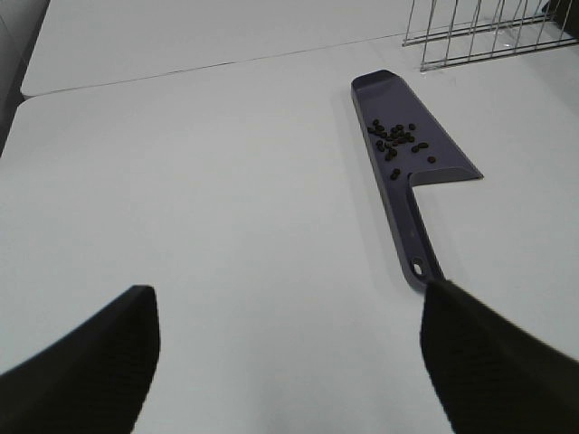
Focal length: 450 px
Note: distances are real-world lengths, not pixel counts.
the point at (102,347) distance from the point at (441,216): 40.0 cm
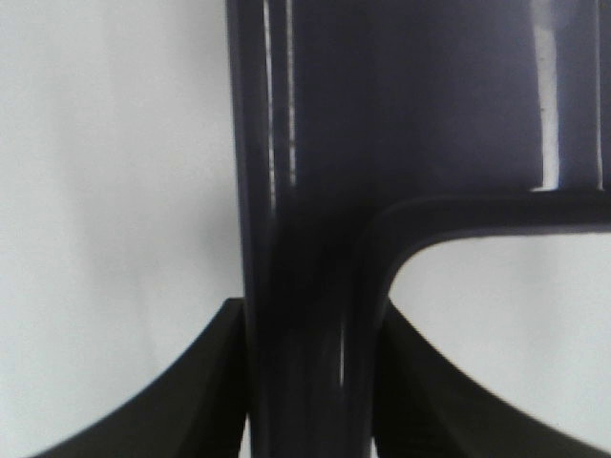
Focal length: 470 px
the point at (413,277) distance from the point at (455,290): 1.8 cm
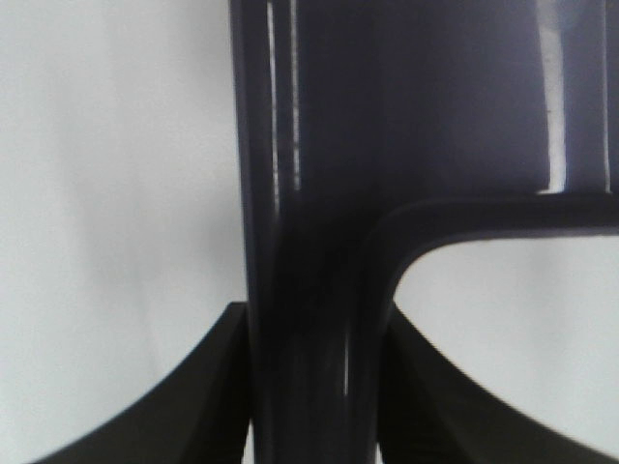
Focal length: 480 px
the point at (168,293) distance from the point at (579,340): 16.0 cm
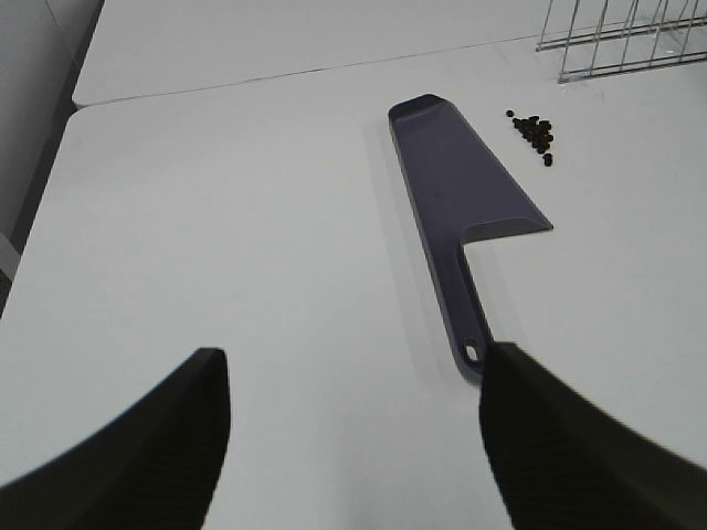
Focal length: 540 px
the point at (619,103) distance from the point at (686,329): 26.4 cm
